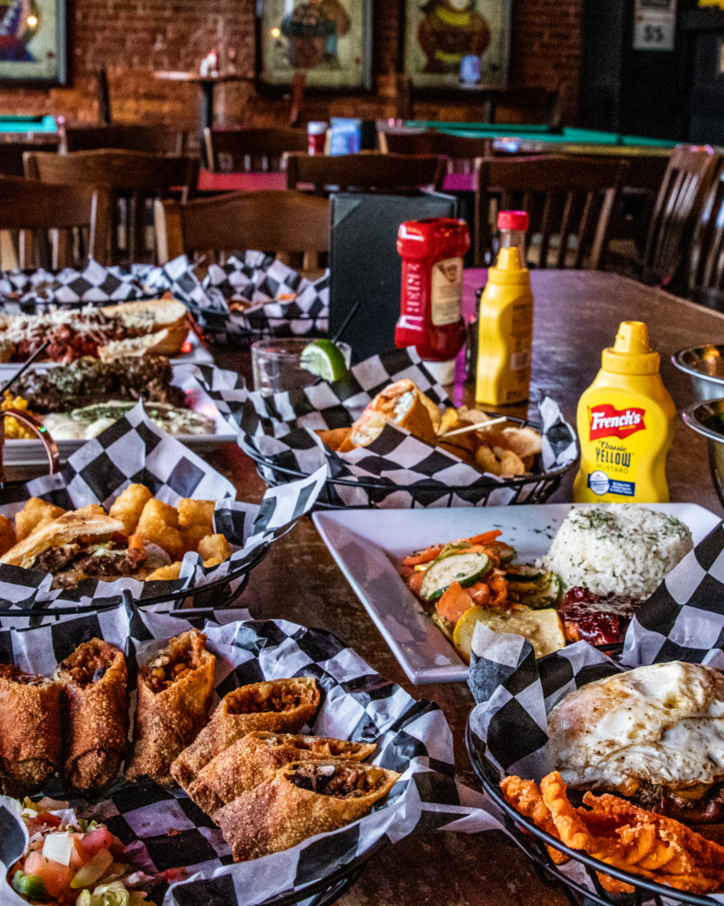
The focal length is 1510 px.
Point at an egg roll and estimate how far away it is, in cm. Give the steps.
Position in the image: (264, 763)
Edges: (188, 788), (371, 743)
Apparent size = √((371 − 188)² + (788 − 743)²) = 188 px
Physical size ≈ 11.2 cm
Depth = focal length × physical size ÷ apparent size = 1510 × 11.2 ÷ 188 = 90.0 cm
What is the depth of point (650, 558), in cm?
107.4
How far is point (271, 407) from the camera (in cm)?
135.5
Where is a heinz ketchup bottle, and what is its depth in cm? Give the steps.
Position in the image: (431, 287)
Edges: (431, 361), (433, 218)
Apparent size = √((433 − 431)² + (361 − 218)²) = 143 px
Physical size ≈ 14.0 cm
Depth = focal length × physical size ÷ apparent size = 1510 × 14.0 ÷ 143 = 147.8 cm
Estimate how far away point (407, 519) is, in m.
1.17
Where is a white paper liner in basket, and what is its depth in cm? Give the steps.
Position in the image: (389, 451)
Edges: (221, 410), (569, 464)
Apparent size = √((569 − 221)² + (464 − 410)²) = 352 px
Physical size ≈ 28.4 cm
Depth = focal length × physical size ÷ apparent size = 1510 × 28.4 ÷ 352 = 121.8 cm
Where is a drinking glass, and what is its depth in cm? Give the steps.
Position in the image: (284, 364)
Edges: (252, 371), (350, 350)
Apparent size = √((350 − 252)² + (371 − 350)²) = 100 px
Physical size ≈ 9.6 cm
Depth = focal length × physical size ÷ apparent size = 1510 × 9.6 ÷ 100 = 145.0 cm
